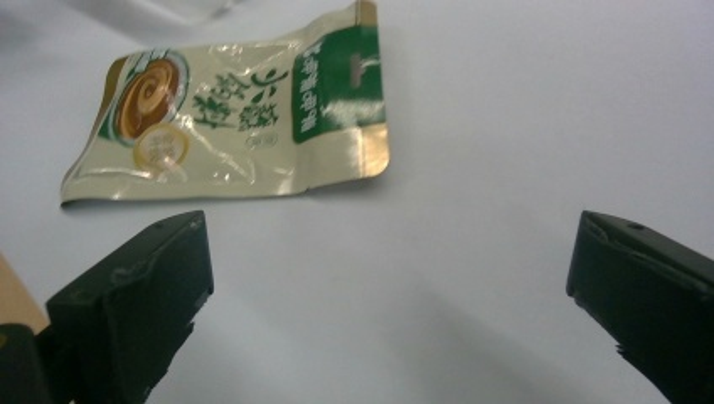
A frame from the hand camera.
> Any pouch in view? Return a boolean.
True
> Find the depth of point <320, 356>. Give it in cm. Just the number.
14
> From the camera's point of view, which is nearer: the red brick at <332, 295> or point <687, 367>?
Not in the image.
